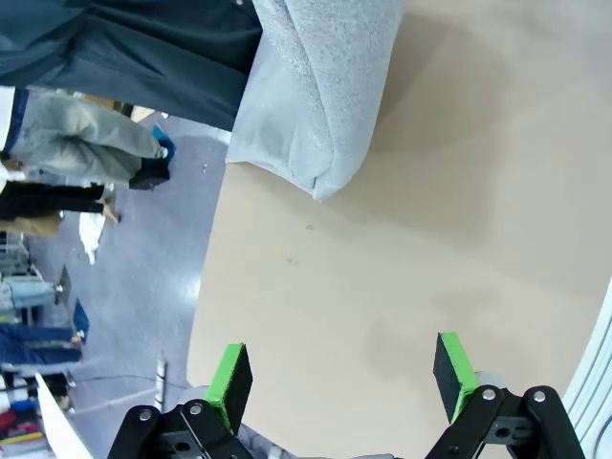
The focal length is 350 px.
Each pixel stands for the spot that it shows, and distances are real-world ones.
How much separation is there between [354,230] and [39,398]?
1.99m

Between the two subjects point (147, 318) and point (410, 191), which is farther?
point (147, 318)

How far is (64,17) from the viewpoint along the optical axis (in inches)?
12.04

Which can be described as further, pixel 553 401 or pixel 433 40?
pixel 433 40

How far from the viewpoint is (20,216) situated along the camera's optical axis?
163.6 centimetres

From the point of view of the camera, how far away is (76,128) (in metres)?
1.49

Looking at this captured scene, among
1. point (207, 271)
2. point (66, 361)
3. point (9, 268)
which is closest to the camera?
point (207, 271)

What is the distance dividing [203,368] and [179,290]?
4.467 feet

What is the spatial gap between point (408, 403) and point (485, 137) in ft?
1.13

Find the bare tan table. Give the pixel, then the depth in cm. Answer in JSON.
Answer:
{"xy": [411, 238], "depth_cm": 40.4}

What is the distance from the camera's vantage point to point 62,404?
2.77 meters

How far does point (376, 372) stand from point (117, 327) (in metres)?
2.38

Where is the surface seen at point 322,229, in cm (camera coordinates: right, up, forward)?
(2.4, 0.5, 46.5)

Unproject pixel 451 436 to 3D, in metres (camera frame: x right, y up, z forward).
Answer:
(0.037, -0.051, 0.071)

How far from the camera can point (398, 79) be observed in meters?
0.41

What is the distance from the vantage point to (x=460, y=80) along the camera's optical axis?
1.214 feet

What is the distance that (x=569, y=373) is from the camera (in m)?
0.30

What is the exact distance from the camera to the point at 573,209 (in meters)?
0.30
